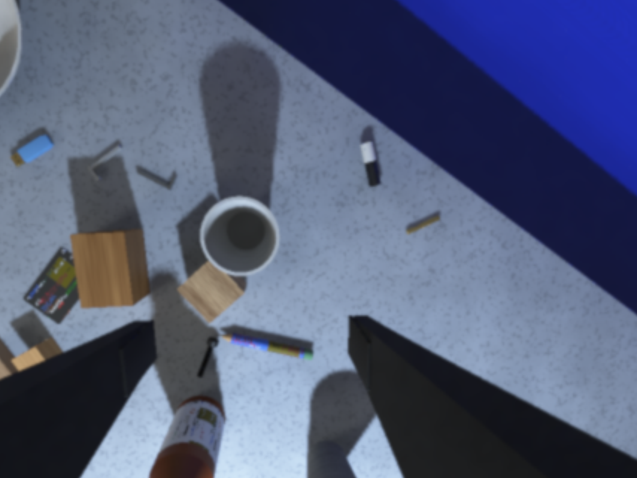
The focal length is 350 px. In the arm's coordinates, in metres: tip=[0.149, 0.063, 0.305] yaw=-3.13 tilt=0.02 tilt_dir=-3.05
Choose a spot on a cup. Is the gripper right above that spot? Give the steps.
Cup: pixel (239, 236)
Going straight down, the gripper lands at: (260, 263)
Gap right in the picture ≈ -0.026 m
Gap up in the picture ≈ 0.020 m
Picture right, in the arm's axes = (cos(yaw), sin(yaw)) = (cos(-3.13), sin(-3.13)) = (-1.000, -0.012)
Picture up, in the arm's axes = (-sin(yaw), cos(yaw)) = (0.012, -1.000)
Move = gap right × picture right + gap up × picture up = -0.026 × (-1.000, -0.012) + 0.020 × (0.012, -1.000) = (0.026, -0.020) m
New position = tip + move = (0.149, 0.063) + (0.026, -0.020) = (0.175, 0.043) m
Length of the move = √(0.026² + (-0.020)²) = 0.033 m
Lined up (within 0.02 m)? 0.033 ≥ 0.02, so no
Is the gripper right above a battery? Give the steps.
Battery: pixel (370, 165)
Going straight down, the gripper lands at: (260, 263)
Gap right in the picture ≈ 0.131 m
Gap up in the picture ≈ 0.100 m
Picture right, in the arm's axes = (cos(yaw), sin(yaw)) = (cos(-3.13), sin(-3.13)) = (-1.000, -0.012)
Picture up, in the arm's axes = (-sin(yaw), cos(yaw)) = (0.012, -1.000)
Move = gap right × picture right + gap up × picture up = 0.131 × (-1.000, -0.012) + 0.100 × (0.012, -1.000) = (-0.130, -0.102) m
New position = tip + move = (0.149, 0.063) + (-0.130, -0.102) = (0.019, -0.039) m
Length of the move = √((-0.130)² + (-0.102)²) = 0.165 m
Lined up (within 0.02 m)? 0.165 ≥ 0.02, so no
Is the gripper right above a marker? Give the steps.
Marker: pixel (269, 345)
Going straight down, the gripper lands at: (260, 263)
Gap right in the picture ≈ 0.007 m
Gap up in the picture ≈ -0.118 m
Picture right, in the arm's axes = (cos(yaw), sin(yaw)) = (cos(-3.13), sin(-3.13)) = (-1.000, -0.012)
Picture up, in the arm's axes = (-sin(yaw), cos(yaw)) = (0.012, -1.000)
Move = gap right × picture right + gap up × picture up = 0.007 × (-1.000, -0.012) + (-0.118) × (0.012, -1.000) = (-0.008, 0.118) m
New position = tip + move = (0.149, 0.063) + (-0.008, 0.118) = (0.141, 0.181) m
Length of the move = √((-0.008)² + 0.118²) = 0.118 m
Lined up (within 0.02 m)? 0.118 ≥ 0.02, so no
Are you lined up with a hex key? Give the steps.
Hex key: pixel (157, 181)
Going straight down, the gripper lands at: (260, 263)
Gap right in the picture ≈ -0.119 m
Gap up in the picture ≈ 0.087 m
Picture right, in the arm's axes = (cos(yaw), sin(yaw)) = (cos(-3.13), sin(-3.13)) = (-1.000, -0.012)
Picture up, in the arm's axes = (-sin(yaw), cos(yaw)) = (0.012, -1.000)
Move = gap right × picture right + gap up × picture up = -0.119 × (-1.000, -0.012) + 0.087 × (0.012, -1.000) = (0.120, -0.086) m
New position = tip + move = (0.149, 0.063) + (0.120, -0.086) = (0.269, -0.023) m
Length of the move = √(0.120² + (-0.086)²) = 0.148 m
Lined up (within 0.02 m)? 0.148 ≥ 0.02, so no
